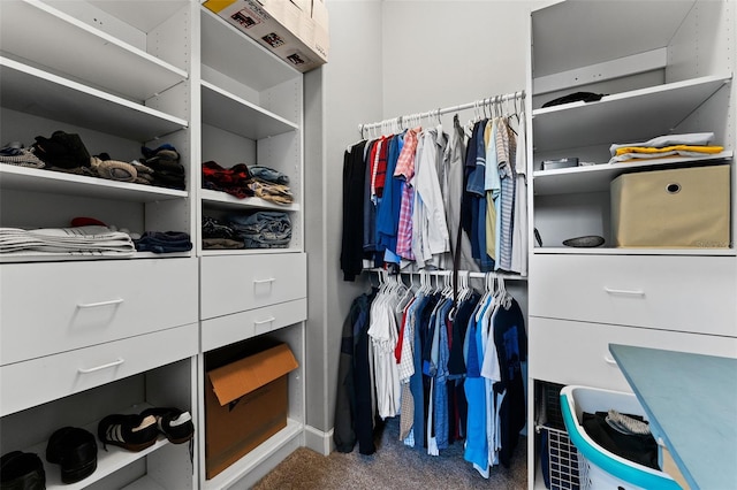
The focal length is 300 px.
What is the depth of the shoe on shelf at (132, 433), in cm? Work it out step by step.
Edges: (97, 433), (159, 433)
Physical span ~ 22.0 cm
Span in the image = 159 - 97 = 62 px
Distance from the camera = focal length * physical span / span in the image = 300 * 22.0 / 62 = 106.5 cm
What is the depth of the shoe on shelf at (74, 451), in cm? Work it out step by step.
Edges: (71, 426), (71, 484)
Physical span ~ 18.1 cm
Span in the image = 484 - 426 = 58 px
Distance from the camera = focal length * physical span / span in the image = 300 * 18.1 / 58 = 93.6 cm
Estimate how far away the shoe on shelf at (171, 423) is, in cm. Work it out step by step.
Edges: (141, 414), (191, 414)
Physical span ~ 18.0 cm
Span in the image = 191 - 141 = 50 px
Distance from the camera = focal length * physical span / span in the image = 300 * 18.0 / 50 = 108.0 cm
